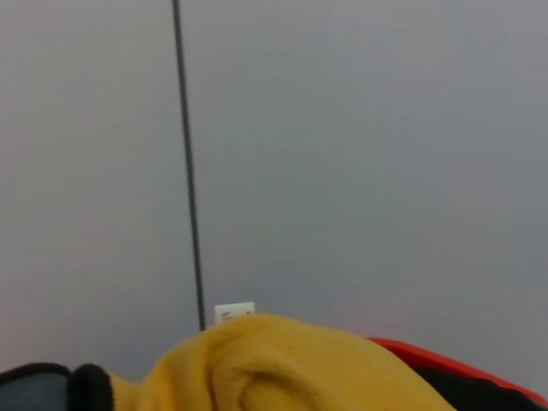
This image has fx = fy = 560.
In this photo, does the grey panelled wall at (346,152) lie less than 0.18 metres from the point the shot was taken from? Answer yes or no.
=> No.
How far is the grey panelled wall at (346,152) from the surface at (8,255) (meters)?
=> 0.202 metres.
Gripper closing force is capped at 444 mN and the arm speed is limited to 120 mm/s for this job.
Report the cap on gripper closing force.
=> The gripper closing force is capped at 444 mN.
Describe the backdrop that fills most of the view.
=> It is a plain, pale grey wall or panel surface.
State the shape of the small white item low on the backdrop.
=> It looks roughly rectangular, with its lower part hidden.
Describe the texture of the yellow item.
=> It looks soft and fuzzy, like fabric, with folds in it.
